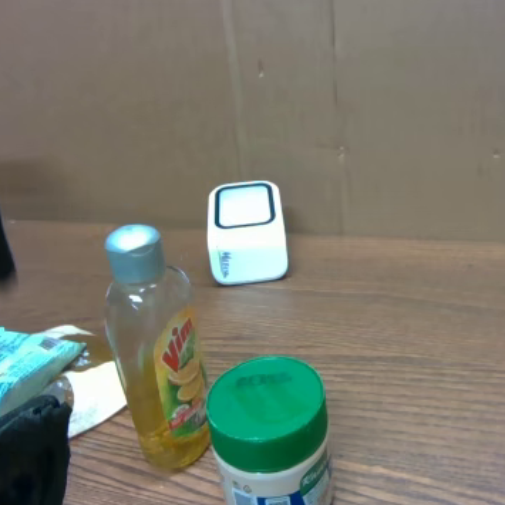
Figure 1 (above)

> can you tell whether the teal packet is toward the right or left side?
left
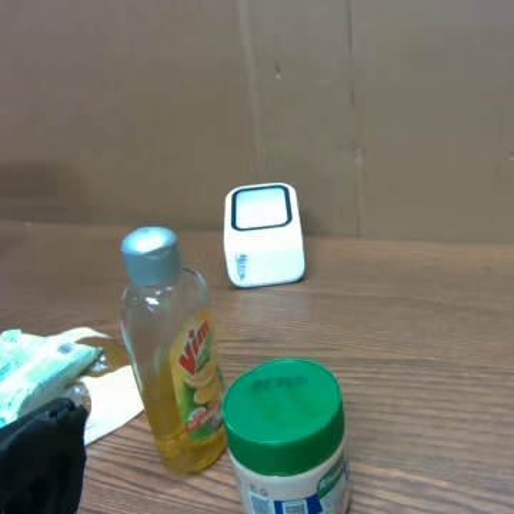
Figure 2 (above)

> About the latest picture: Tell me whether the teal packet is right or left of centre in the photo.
left
